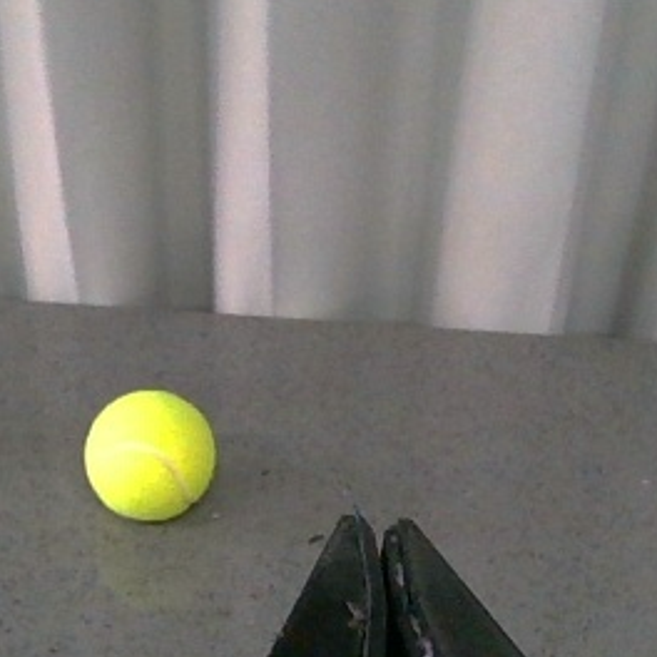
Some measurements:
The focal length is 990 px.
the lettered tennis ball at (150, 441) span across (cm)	6.6
